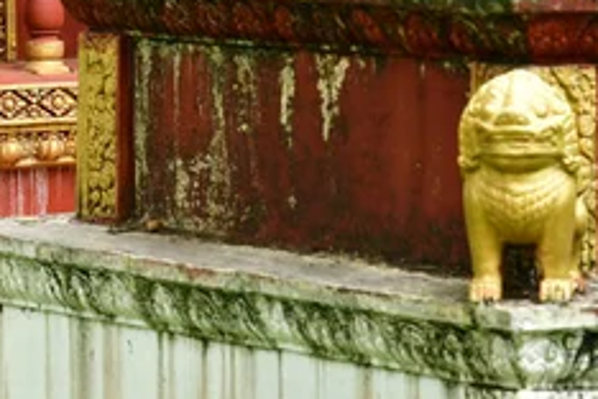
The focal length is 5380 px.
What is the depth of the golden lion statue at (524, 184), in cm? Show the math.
Endpoints: (528, 68), (541, 301)
Real size ≈ 29.8 cm
Size in the image = √((541 - 528)² + (301 - 68)²) = 233 px
Depth = focal length · real size / size in the image = 5380 · 29.8 / 233 = 688.1 cm
